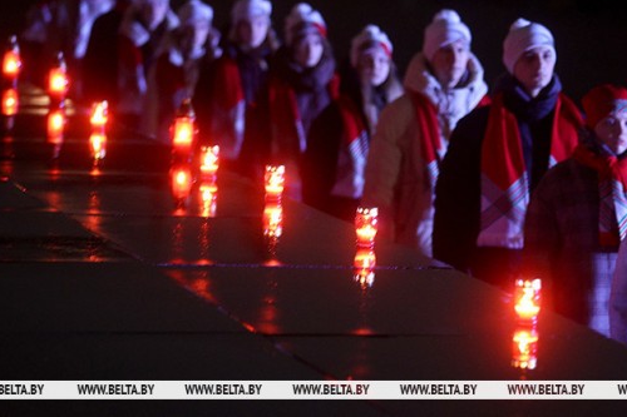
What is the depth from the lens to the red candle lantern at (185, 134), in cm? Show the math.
Edge pixels: (184, 99), (184, 162)
Actual span parallel to the image plane ≈ 37.3 cm
Span in the image = 162 - 99 = 63 px
Focal length ≈ 1940 px
Depth = focal length · actual span / span in the image = 1940 · 37.3 / 63 = 1148.6 cm
